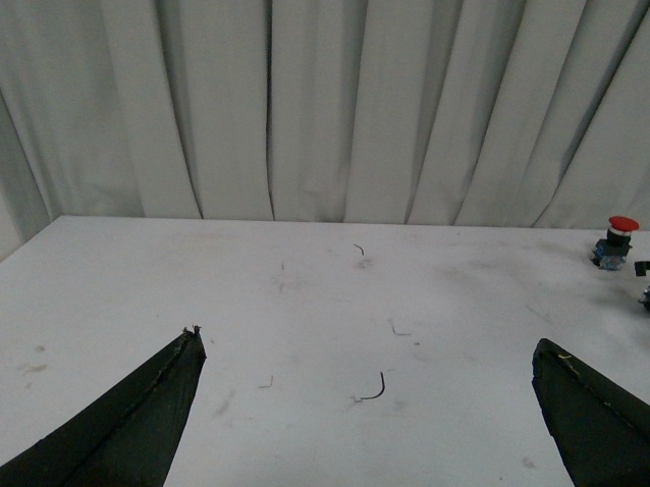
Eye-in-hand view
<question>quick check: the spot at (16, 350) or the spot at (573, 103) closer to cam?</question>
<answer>I'd say the spot at (16, 350).</answer>
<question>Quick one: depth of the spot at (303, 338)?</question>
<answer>Somewhere near 0.461 m.</answer>
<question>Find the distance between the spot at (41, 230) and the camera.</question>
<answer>It's about 0.650 m away.</answer>
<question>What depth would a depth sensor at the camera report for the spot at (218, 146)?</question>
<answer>Depth: 0.610 m.</answer>
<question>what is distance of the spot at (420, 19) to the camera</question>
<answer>It's 0.515 m away.</answer>
